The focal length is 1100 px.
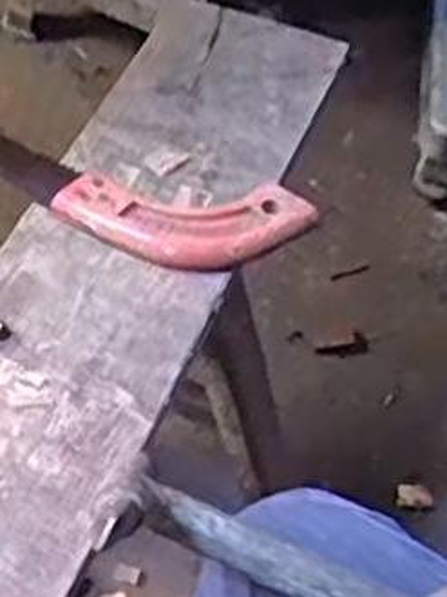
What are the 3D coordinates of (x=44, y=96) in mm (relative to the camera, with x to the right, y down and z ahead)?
(-236, -261, 1472)

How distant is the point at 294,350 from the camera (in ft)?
4.086

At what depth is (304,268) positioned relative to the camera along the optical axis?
1.367 m

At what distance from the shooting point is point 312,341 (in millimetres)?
1266

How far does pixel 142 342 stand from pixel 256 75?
26.4 cm

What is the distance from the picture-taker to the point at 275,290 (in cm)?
136.1

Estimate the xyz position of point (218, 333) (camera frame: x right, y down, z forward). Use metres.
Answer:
(-0.004, 0.025, 0.776)

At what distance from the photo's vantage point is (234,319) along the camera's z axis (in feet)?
2.568

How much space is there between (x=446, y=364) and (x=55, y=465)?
2.552ft

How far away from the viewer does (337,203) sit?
142.0 cm

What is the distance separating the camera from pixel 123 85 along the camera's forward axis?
0.787 metres

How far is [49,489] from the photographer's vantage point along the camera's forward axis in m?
0.551

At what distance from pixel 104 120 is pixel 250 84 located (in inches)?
4.30

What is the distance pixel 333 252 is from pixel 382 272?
0.063 meters

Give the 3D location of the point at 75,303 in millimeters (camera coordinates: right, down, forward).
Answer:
(-86, 3, 637)

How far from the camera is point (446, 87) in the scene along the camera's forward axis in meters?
1.363

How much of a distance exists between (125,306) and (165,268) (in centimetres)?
3.7
